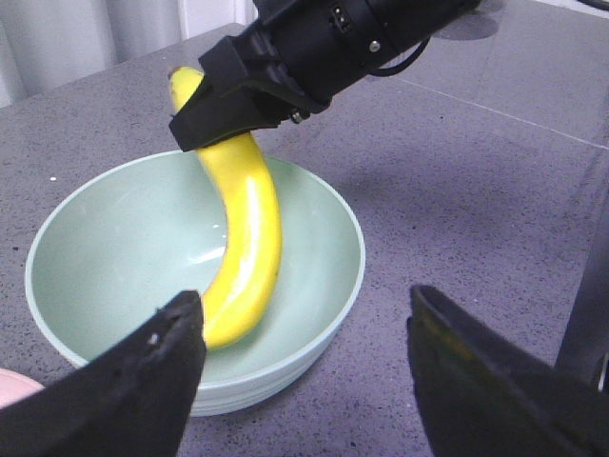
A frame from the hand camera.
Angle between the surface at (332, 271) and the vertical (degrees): 16 deg
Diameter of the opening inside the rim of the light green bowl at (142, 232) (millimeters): 183 mm
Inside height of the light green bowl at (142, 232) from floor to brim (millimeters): 88 mm
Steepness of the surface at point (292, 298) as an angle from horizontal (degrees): 42 deg
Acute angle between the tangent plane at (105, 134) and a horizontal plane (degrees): 0 deg
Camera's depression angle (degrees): 43 deg
